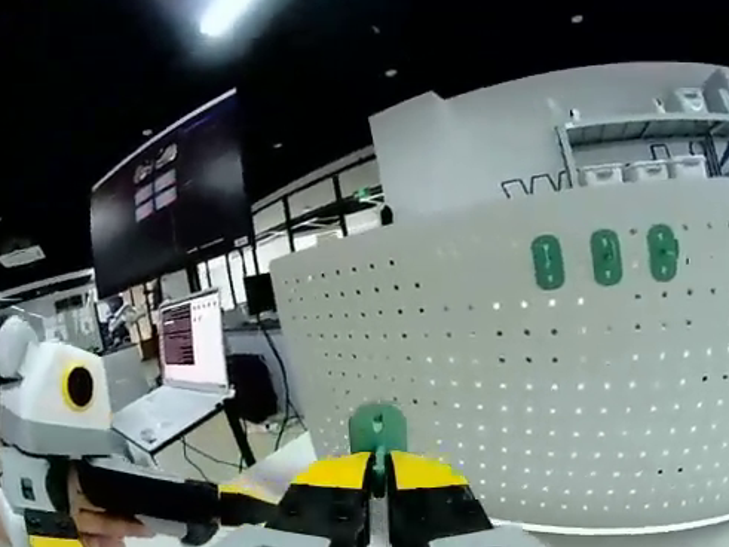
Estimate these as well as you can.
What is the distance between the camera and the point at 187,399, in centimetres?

63

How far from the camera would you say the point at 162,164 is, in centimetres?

60

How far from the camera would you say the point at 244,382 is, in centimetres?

237

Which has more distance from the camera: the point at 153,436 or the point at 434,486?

point at 153,436

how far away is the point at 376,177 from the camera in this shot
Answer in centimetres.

380

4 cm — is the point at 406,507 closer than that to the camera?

no

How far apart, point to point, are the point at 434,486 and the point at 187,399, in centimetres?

76

